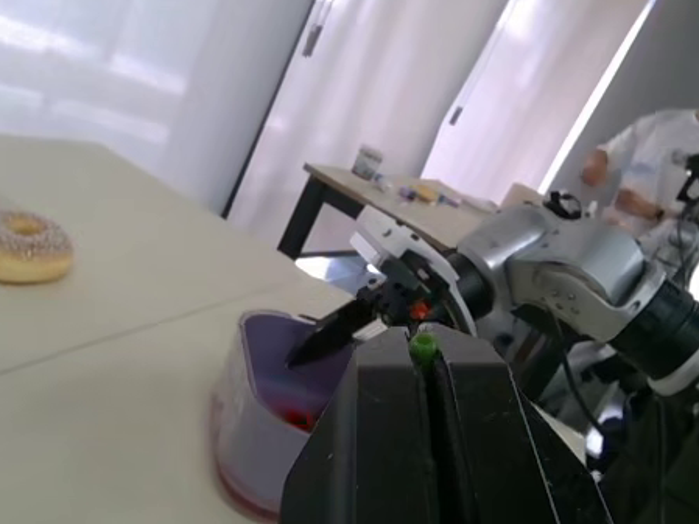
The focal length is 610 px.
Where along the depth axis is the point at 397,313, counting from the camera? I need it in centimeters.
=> Around 36.6 cm.
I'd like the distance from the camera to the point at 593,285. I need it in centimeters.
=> Roughly 37.3 cm from the viewpoint.
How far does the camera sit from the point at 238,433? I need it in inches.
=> Maybe 13.5 in.
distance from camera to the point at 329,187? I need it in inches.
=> The point at 329,187 sits about 56.7 in away.
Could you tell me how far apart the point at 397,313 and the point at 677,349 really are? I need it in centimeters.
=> They're about 17.5 cm apart.
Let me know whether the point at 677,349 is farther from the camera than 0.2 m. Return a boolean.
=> true
